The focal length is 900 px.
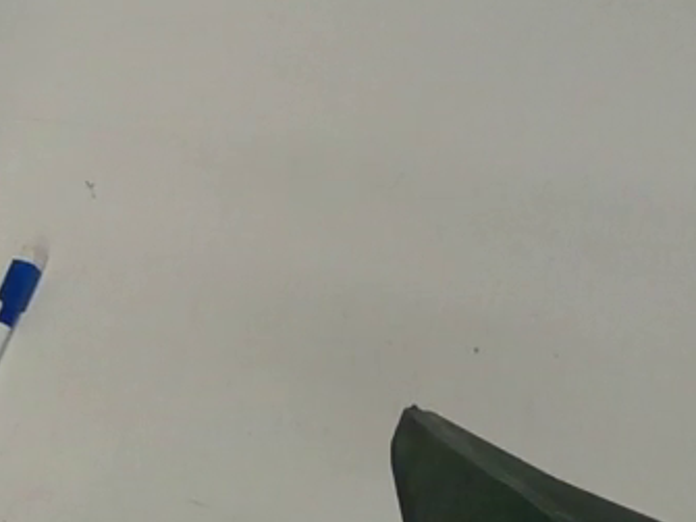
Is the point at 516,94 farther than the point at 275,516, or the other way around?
the point at 516,94

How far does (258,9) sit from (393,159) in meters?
0.121

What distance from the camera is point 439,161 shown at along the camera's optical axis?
1.446 ft

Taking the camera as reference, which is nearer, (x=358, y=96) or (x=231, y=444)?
(x=231, y=444)

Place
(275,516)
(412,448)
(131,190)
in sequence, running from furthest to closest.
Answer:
(131,190), (275,516), (412,448)

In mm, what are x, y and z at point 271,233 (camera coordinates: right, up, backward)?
(-38, 13, -431)

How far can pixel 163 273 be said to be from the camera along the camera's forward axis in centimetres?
42.6

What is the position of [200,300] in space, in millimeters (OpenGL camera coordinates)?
(-70, -18, -418)

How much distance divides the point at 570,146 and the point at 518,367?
109 millimetres

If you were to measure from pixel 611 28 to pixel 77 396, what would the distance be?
0.998ft

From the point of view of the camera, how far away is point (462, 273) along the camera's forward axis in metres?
0.415

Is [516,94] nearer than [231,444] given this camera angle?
No

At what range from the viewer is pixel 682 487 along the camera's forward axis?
36.9 centimetres

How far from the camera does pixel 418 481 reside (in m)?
0.140

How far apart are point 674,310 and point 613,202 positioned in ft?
0.178

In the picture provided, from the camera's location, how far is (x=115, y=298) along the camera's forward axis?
42.2cm

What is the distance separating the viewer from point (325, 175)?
1.452 feet

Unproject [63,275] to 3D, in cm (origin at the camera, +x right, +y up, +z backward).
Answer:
(-14.1, -0.7, -43.0)

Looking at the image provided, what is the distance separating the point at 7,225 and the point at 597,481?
0.982 ft

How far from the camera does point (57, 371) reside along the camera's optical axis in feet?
1.336

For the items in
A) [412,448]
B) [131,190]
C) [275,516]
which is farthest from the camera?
[131,190]

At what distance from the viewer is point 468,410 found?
38.7cm

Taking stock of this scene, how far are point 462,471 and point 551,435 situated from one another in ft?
0.883
